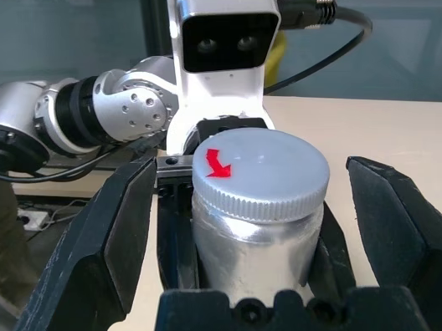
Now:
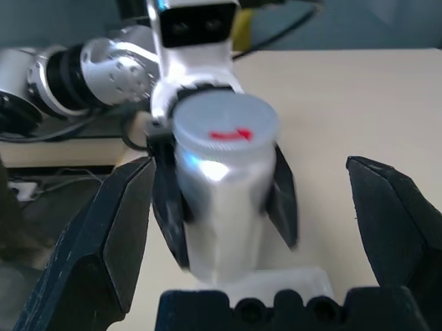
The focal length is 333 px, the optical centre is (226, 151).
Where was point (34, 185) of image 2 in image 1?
[45, 214]
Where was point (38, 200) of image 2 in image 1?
[48, 230]
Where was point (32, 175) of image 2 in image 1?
[44, 203]
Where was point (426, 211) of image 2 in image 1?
on the gripper
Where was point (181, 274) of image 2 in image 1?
out of view
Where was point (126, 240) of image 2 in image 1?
on the gripper
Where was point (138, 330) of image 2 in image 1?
out of view
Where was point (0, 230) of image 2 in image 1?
[2, 262]
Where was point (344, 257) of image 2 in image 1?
out of view
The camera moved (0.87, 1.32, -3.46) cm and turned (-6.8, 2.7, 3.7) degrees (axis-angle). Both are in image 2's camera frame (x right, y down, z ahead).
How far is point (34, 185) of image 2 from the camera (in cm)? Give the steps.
Same point in image 1: (45, 214)
Lens distortion: small
With the camera's turn undone = (45, 214) rotated by (6.8, -2.7, -3.7) degrees = (31, 187)
Disparity in x = 31 - 34 = -3 px, too small to triangulate
Estimated depth ≈ 135.6 cm
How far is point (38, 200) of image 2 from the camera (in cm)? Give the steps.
Same point in image 1: (48, 230)
Lens distortion: small
With the camera's turn undone = (48, 230) rotated by (6.8, -2.7, -3.7) degrees = (36, 202)
Disparity in x = 36 - 38 = -2 px, too small to triangulate
Estimated depth ≈ 134.7 cm
